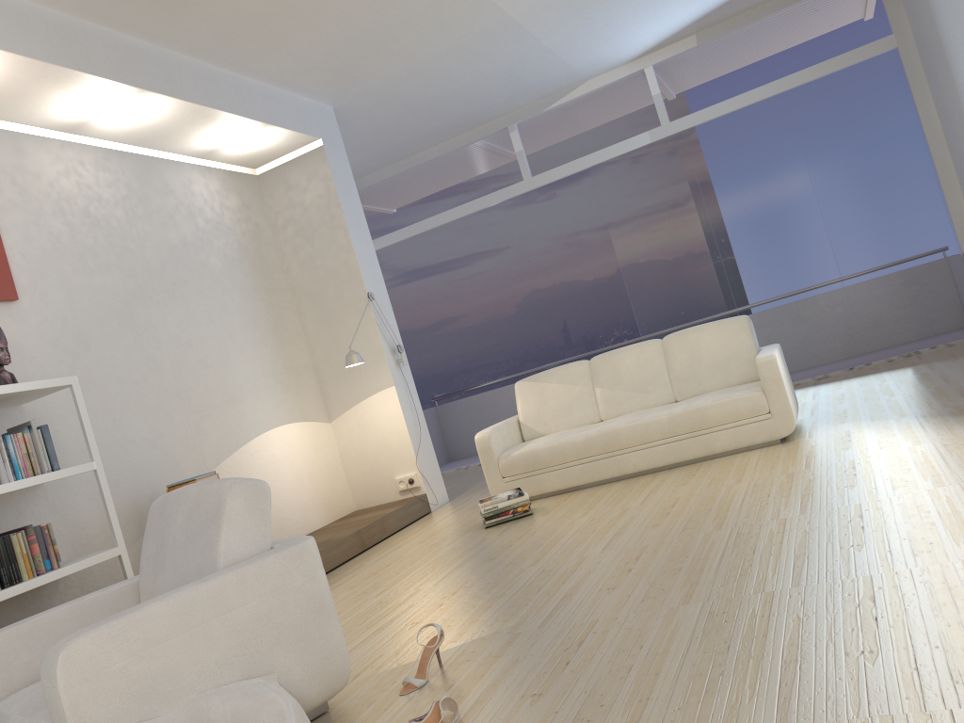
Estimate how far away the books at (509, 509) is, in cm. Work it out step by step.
Endpoints: (483, 519), (529, 504)
True size ≈ 31.7 cm
Apparent size = √((529 - 483)² + (519 - 504)²) = 48 px
Focal length ≈ 830 px
Distance from the camera = focal length · true size / apparent size = 830 · 31.7 / 48 = 548.1 cm
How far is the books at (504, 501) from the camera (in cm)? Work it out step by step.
Endpoints: (479, 508), (528, 494)
True size ≈ 33.9 cm
Apparent size = √((528 - 479)² + (508 - 494)²) = 51 px
Distance from the camera = focal length · true size / apparent size = 830 · 33.9 / 51 = 551.7 cm
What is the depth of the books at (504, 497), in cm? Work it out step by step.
Endpoints: (479, 504), (522, 491)
True size ≈ 29.6 cm
Apparent size = √((522 - 479)² + (504 - 491)²) = 45 px
Distance from the camera = focal length · true size / apparent size = 830 · 29.6 / 45 = 546.0 cm
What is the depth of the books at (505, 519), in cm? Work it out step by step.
Endpoints: (483, 524), (532, 509)
True size ≈ 33.4 cm
Apparent size = √((532 - 483)² + (524 - 509)²) = 51 px
Distance from the camera = focal length · true size / apparent size = 830 · 33.4 / 51 = 543.6 cm
